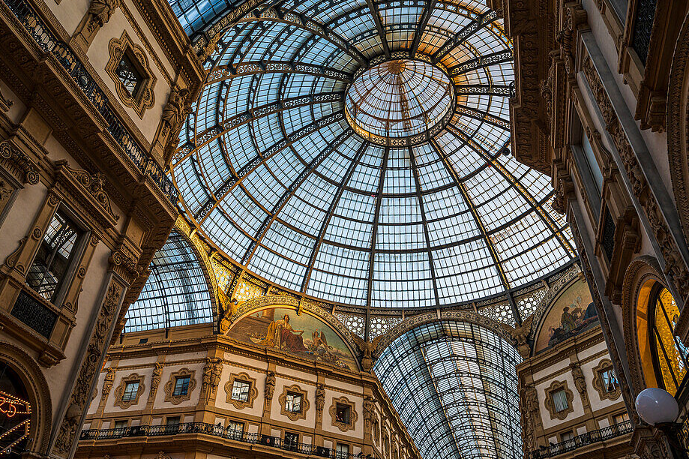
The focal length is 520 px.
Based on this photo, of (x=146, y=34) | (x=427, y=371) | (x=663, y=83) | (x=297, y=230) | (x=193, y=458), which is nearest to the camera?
(x=663, y=83)

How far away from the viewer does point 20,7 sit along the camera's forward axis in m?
12.8

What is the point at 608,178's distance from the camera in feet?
39.4

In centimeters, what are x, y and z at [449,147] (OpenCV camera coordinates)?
(838, -656, 4179)

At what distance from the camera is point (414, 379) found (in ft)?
173

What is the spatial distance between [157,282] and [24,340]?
25840 millimetres

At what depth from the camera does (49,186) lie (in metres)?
13.7

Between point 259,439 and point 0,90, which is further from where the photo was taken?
point 259,439

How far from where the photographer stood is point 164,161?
62.5ft

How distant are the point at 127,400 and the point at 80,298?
828 inches

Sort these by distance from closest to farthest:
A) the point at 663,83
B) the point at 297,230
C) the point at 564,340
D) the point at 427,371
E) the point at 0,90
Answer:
the point at 663,83, the point at 0,90, the point at 564,340, the point at 297,230, the point at 427,371

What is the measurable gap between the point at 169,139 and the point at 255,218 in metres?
21.0

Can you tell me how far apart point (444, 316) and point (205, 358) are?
64.8 feet

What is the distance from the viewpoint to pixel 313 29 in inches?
1321

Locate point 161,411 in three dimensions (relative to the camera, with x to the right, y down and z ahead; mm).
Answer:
(-11143, 11069, 31540)

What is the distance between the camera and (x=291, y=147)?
40808 millimetres

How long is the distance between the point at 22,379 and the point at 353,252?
32.6 m

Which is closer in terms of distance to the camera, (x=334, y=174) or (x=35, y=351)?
(x=35, y=351)

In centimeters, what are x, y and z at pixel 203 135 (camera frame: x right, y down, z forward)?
(-951, -635, 3495)

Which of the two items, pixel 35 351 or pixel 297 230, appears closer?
pixel 35 351

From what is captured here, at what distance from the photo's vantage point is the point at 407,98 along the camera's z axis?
4208 cm

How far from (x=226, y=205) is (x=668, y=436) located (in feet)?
110

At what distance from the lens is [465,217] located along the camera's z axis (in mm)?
43123
